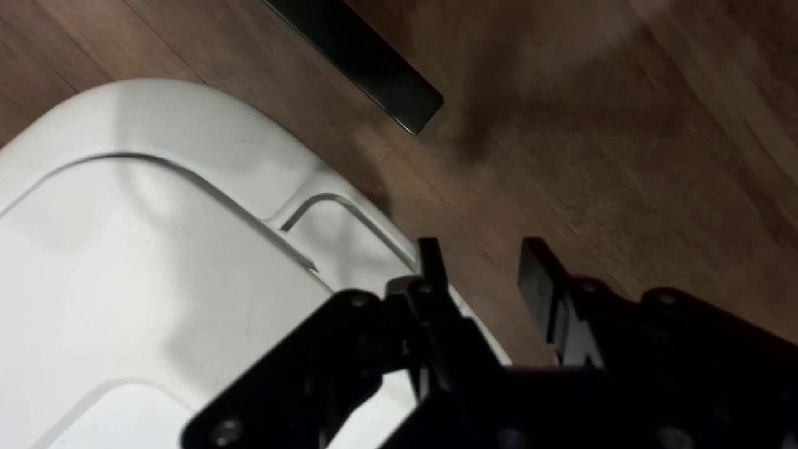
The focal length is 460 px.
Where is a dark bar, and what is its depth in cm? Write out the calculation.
Pixel: (374, 69)
Endpoints: (338, 70), (374, 30)
Apparent span = √((374 − 338)² + (70 − 30)²) = 54 px
Physical span ≈ 8.5 cm
Depth = focal length × physical span ÷ apparent span = 460 × 8.5 ÷ 54 = 72.4 cm
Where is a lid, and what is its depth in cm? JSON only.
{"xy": [113, 249], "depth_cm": 20.8}
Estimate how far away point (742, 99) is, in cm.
91.2
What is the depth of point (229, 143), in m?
0.217
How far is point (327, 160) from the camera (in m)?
0.812
